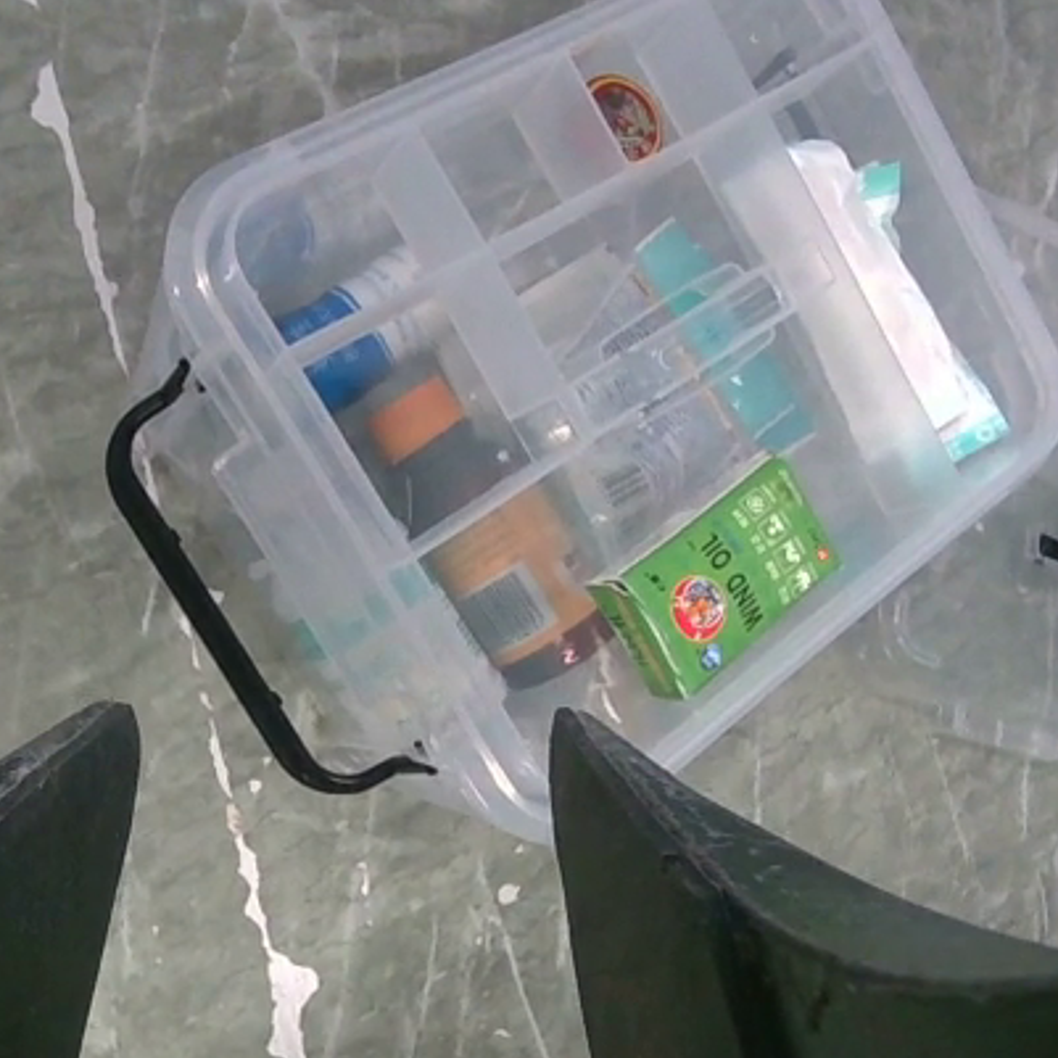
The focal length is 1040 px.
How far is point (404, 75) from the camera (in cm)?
36.5
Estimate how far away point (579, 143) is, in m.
0.241
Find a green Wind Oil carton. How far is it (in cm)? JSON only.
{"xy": [705, 594], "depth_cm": 23.8}
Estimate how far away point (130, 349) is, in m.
0.324
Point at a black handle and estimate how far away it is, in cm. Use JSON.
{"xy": [265, 708], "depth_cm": 25.7}
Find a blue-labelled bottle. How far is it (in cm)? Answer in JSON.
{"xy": [360, 365], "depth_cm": 31.8}
